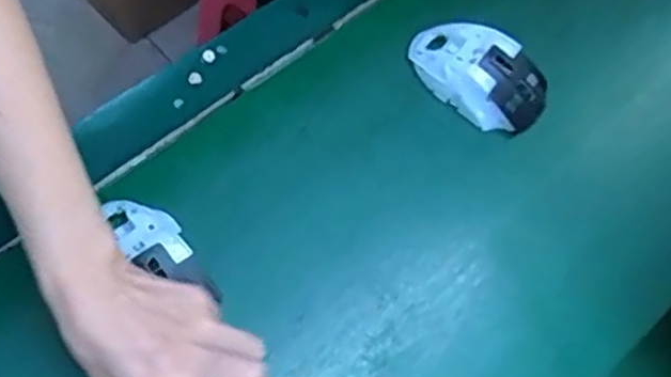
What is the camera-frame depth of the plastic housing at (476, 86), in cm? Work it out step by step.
Opposite edges: (419, 32), (539, 118)
Actual size parallel to the image plane ≈ 12.0 cm
Apparent size = √((539 − 419)² + (118 − 32)²) = 148 px
Focal length ≈ 720 px
Depth = focal length × actual size / apparent size = 720 × 12.0 / 148 = 58.4 cm
